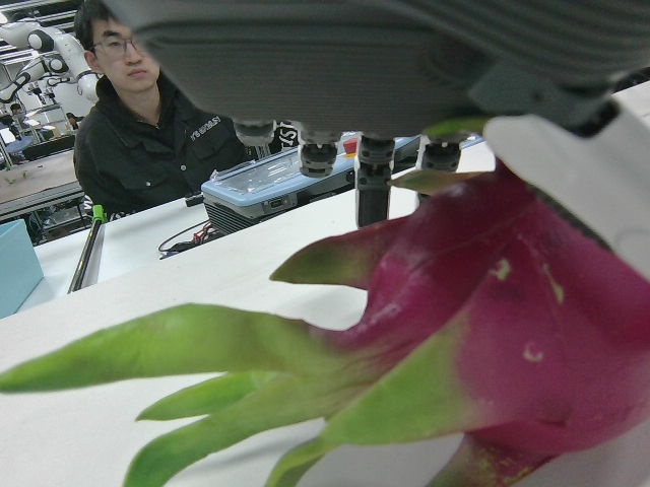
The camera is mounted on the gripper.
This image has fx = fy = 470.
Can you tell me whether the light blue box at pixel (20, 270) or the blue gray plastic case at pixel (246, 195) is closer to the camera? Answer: the blue gray plastic case
